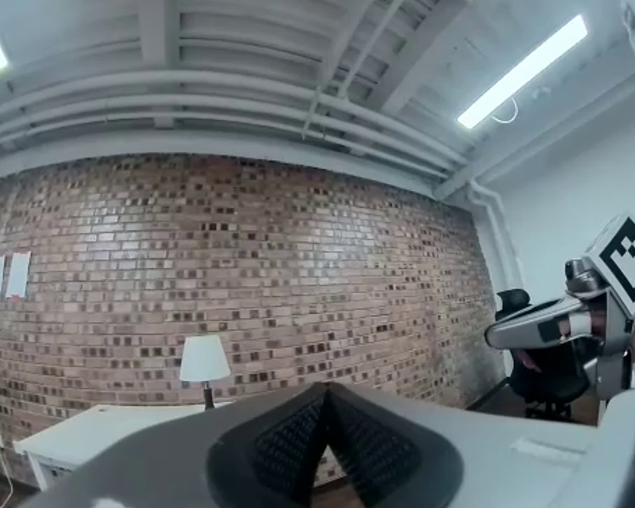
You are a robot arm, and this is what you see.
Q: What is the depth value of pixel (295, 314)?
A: ~124.9 centimeters
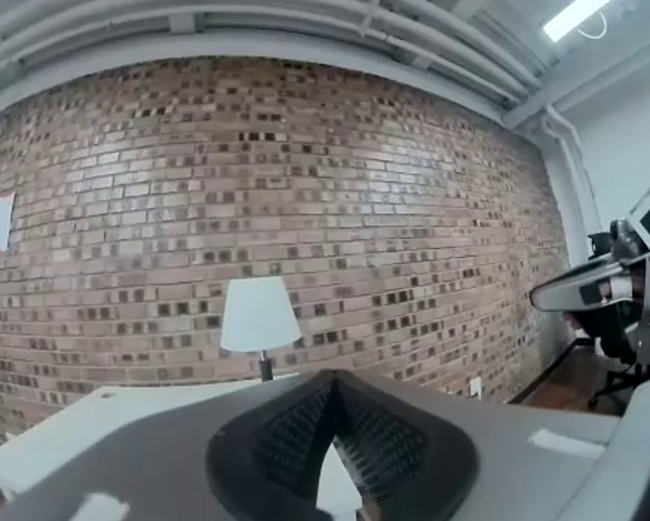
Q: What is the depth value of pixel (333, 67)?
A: ~114.2 centimeters
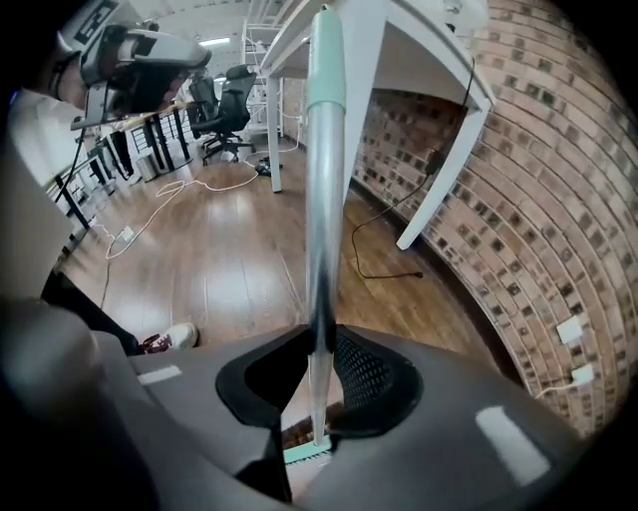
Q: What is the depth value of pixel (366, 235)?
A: ~78.3 centimeters
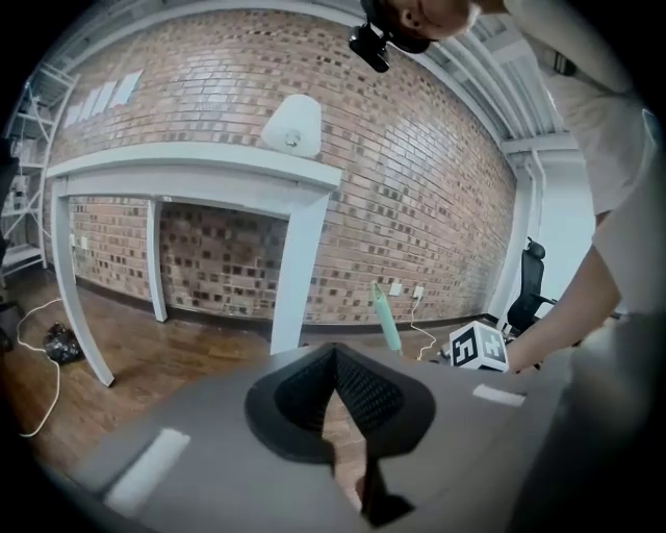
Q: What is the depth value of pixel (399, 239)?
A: ~99.8 centimeters
